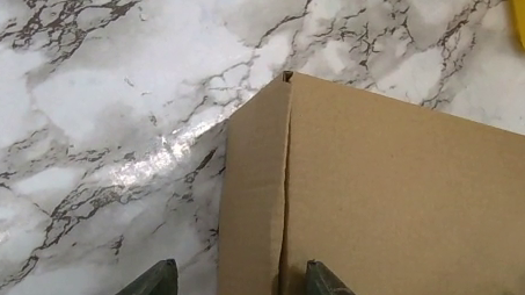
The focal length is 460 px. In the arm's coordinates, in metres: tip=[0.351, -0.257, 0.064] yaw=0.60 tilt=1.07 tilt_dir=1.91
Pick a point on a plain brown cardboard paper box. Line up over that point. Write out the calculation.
Plain brown cardboard paper box: pixel (443, 215)
Going straight down, the gripper lands at: (195, 273)
Error right in the image ≈ 0.083 m
Error up in the image ≈ 0.022 m
Image right, in the arm's axes = (cos(yaw), sin(yaw)) = (cos(0.60), sin(0.60)) = (0.825, 0.565)
Image up, in the arm's axes = (-sin(yaw), cos(yaw)) = (-0.565, 0.825)
Move = error right * image right + error up * image up = 0.083 * (0.825, 0.565) + 0.022 * (-0.565, 0.825) = (0.056, 0.065) m
Target = tip + move = (0.351, -0.257) + (0.056, 0.065) = (0.407, -0.192) m
Distance to move = sqrt(0.056^2 + 0.065^2) = 0.086 m
Lined up to begin with (within 0.02 m)? 0.086 >= 0.02, so no
